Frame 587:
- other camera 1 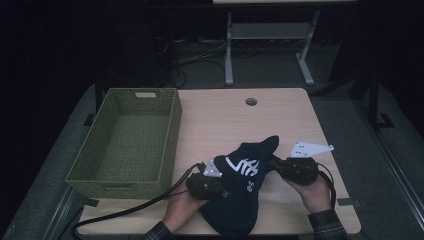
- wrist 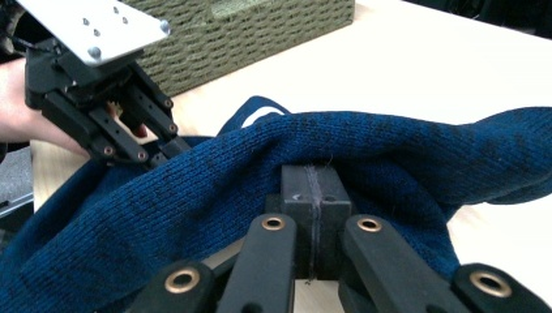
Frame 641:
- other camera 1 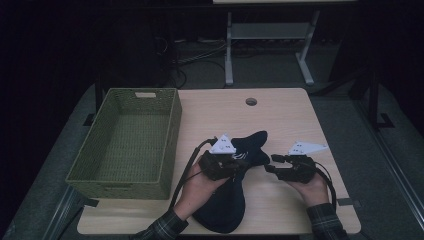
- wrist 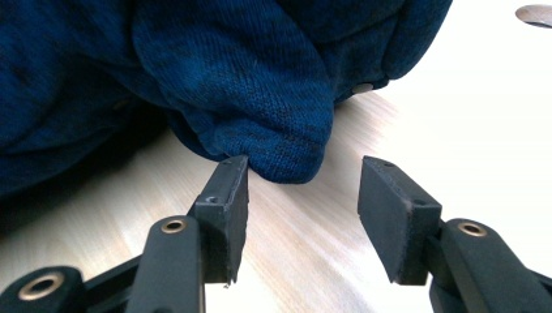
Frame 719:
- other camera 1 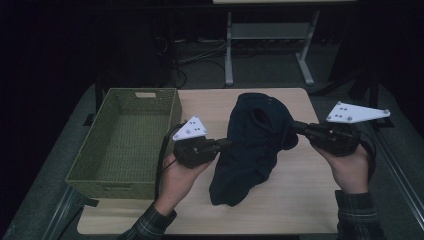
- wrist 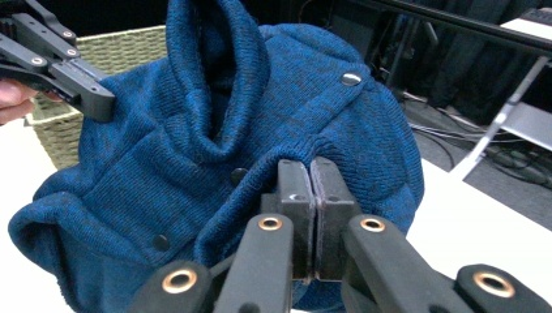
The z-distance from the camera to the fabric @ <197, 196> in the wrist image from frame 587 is 0.096 metres.
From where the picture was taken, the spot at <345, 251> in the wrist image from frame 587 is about 0.077 metres away.
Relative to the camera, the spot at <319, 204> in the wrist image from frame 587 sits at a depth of 0.082 metres.
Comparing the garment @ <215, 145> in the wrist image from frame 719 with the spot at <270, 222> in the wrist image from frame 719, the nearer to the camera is the spot at <270, 222> in the wrist image from frame 719.
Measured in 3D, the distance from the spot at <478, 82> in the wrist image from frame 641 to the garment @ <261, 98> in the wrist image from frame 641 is 0.211 metres.
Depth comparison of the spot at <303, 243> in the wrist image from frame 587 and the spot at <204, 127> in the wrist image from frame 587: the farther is the spot at <204, 127> in the wrist image from frame 587.
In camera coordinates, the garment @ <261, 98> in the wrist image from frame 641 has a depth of 0.106 metres.
